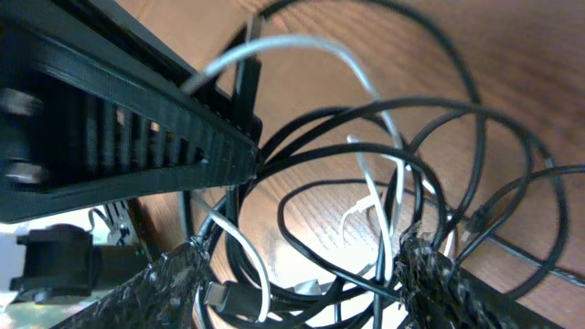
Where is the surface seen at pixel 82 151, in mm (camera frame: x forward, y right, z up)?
(84, -59, 3)

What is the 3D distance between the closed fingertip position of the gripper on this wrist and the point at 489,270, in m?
0.210

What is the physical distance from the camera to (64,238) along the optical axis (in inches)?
14.33

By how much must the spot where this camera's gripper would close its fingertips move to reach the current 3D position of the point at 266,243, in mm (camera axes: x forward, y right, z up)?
(259, -28, -61)

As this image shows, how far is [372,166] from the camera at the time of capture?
30.4 cm

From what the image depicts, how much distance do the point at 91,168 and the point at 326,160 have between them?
0.879 ft

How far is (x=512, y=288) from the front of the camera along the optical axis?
0.218 metres

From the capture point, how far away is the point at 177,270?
8.0 cm

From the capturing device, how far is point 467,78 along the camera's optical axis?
0.272 m

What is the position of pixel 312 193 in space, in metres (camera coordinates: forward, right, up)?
(0.335, 0.025, -0.034)

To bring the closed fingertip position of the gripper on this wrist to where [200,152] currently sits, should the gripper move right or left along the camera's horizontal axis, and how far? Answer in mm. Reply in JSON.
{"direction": "left", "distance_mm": 28}

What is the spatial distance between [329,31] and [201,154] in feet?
1.120

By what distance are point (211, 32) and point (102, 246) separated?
0.396 m

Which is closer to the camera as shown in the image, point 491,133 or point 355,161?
point 491,133

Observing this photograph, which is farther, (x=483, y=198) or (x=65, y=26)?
(x=483, y=198)

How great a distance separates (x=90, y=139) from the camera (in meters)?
0.083

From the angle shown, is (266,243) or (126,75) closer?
(126,75)

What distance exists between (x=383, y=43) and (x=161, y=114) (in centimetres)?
31.1

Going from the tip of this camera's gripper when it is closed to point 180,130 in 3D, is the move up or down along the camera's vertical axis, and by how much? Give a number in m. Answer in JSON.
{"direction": "up", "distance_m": 0.044}

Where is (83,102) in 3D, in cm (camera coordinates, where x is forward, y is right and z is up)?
(7.6, -5.4, 1.6)

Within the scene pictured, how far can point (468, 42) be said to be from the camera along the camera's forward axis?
280 millimetres

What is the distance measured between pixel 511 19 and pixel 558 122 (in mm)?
105

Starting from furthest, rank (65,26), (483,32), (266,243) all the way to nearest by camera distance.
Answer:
1. (266,243)
2. (483,32)
3. (65,26)

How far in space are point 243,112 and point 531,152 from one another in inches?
9.66

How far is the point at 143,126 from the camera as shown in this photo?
0.277 ft

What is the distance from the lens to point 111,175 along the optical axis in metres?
0.089

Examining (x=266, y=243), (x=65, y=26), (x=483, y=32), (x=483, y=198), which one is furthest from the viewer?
(x=266, y=243)
